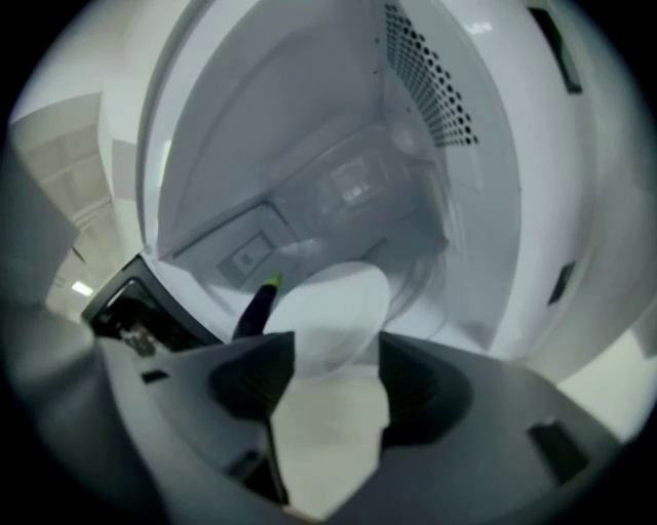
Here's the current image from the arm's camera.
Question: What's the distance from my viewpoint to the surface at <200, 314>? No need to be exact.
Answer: 17 centimeters

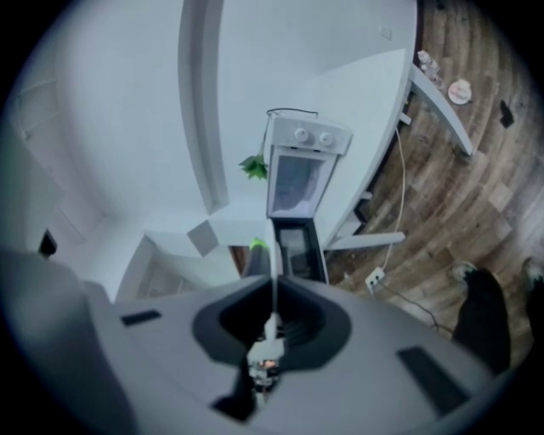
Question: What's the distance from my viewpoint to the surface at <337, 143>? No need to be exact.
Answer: 33 centimeters

